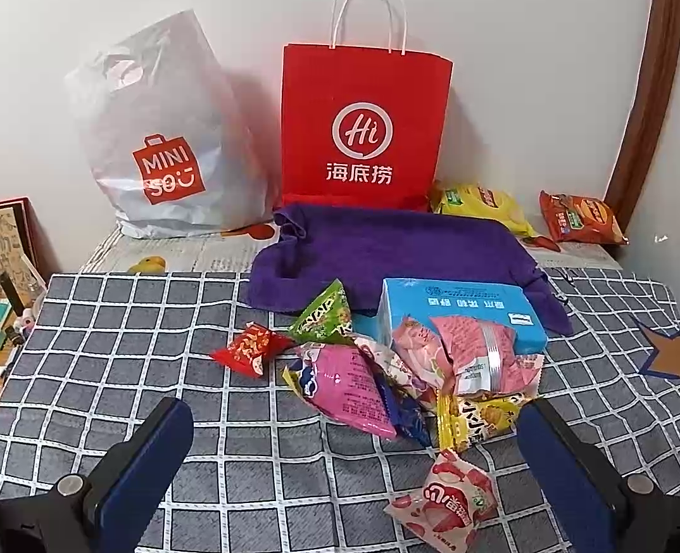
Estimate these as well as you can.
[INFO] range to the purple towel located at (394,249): 0.54 m
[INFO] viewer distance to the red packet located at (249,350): 0.34 m
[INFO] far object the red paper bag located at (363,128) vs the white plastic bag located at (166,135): The red paper bag
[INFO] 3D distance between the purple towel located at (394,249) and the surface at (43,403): 0.47 m
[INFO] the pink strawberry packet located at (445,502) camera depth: 0.23 m
